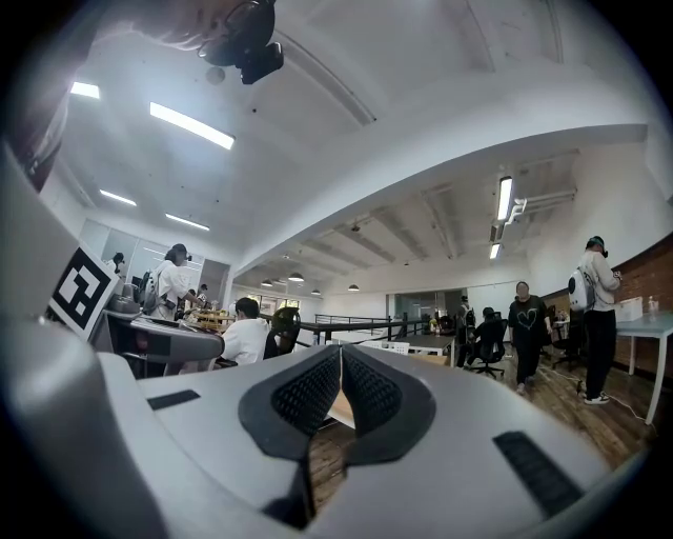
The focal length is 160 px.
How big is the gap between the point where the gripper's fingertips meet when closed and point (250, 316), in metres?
1.413

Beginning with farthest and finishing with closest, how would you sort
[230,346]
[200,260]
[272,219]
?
[200,260] → [272,219] → [230,346]

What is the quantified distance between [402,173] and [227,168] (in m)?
3.536

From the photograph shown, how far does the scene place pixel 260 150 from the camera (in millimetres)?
2316

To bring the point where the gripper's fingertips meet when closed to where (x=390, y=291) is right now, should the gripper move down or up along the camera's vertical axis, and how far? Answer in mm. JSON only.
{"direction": "down", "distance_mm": 967}

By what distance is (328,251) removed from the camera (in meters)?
6.218

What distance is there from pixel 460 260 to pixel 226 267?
8.513 metres

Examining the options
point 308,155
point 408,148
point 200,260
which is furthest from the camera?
point 200,260

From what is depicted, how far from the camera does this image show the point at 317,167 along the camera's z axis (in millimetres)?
2362

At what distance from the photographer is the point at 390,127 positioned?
139.3 centimetres

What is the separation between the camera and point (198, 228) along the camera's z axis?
416.1 centimetres

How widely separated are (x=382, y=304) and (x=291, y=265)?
4.181m

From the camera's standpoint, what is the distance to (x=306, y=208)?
7.181 ft

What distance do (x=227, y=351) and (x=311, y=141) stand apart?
298.6 cm

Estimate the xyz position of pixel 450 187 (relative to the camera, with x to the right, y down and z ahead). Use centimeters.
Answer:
(220.7, -159.9, 263.8)

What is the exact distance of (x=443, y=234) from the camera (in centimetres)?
406.1

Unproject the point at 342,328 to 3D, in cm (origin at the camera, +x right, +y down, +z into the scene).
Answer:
(1.4, 69.1, 170.7)

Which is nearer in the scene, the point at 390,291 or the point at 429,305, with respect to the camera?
the point at 429,305

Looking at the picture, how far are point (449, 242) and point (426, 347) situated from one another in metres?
4.032

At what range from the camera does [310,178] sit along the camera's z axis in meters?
2.391

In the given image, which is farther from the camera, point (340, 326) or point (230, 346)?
point (340, 326)

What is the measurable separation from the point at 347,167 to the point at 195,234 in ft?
17.789

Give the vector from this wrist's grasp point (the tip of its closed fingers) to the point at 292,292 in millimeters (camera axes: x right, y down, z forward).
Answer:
(-2131, 1054, 6724)

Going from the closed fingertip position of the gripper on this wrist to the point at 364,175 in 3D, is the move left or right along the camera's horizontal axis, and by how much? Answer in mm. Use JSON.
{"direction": "right", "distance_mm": 245}

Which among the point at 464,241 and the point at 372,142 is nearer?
the point at 372,142

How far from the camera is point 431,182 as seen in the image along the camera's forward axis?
1117mm

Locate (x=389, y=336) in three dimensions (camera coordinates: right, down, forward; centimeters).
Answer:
(81.7, 116.5, 249.2)
